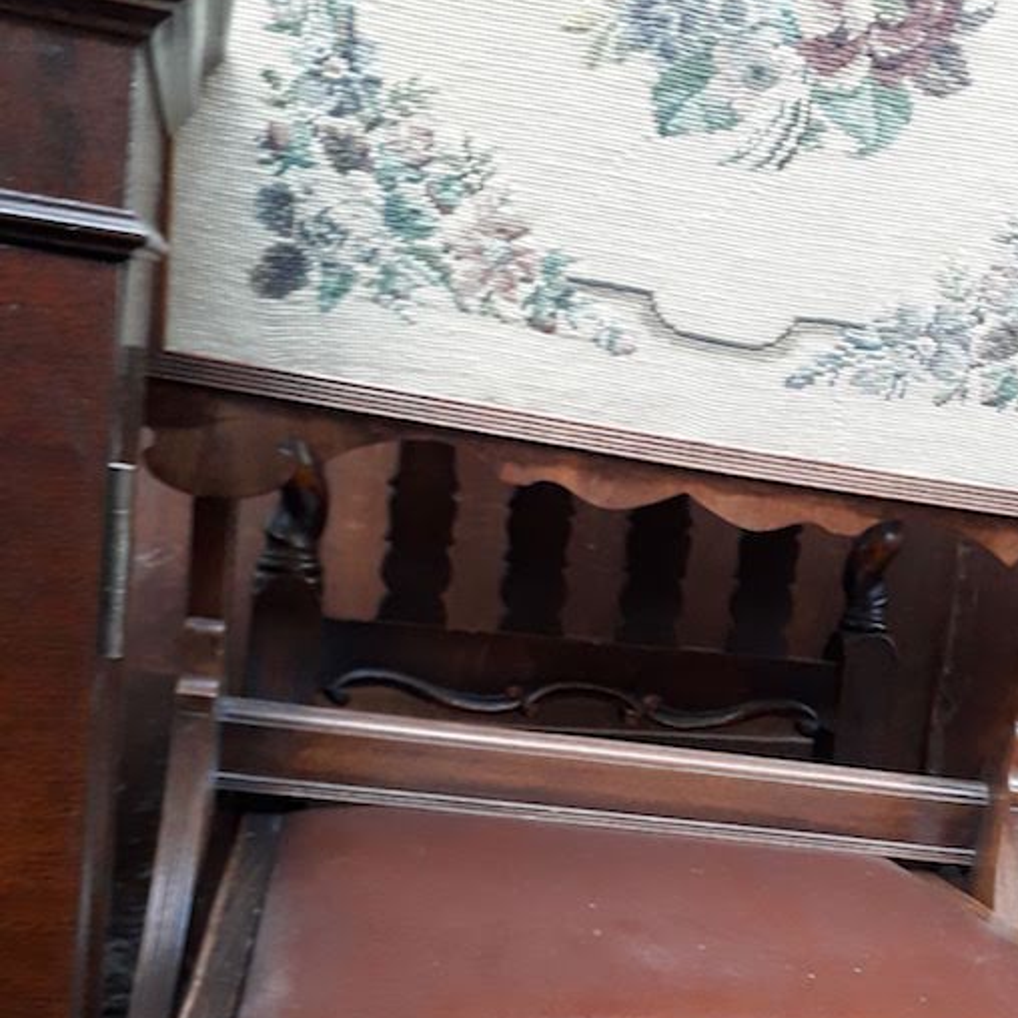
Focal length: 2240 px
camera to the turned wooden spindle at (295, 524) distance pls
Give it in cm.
Depth: 110.5 cm.
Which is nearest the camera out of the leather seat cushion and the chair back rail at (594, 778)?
The leather seat cushion, it seems.
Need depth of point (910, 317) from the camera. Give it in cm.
99.5 cm from the camera.
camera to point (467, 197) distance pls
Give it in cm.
Estimated at 93.0 cm.
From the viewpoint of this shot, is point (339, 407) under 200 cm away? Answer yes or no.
Yes.
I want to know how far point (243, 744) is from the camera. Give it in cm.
Approximately 102.0 cm.
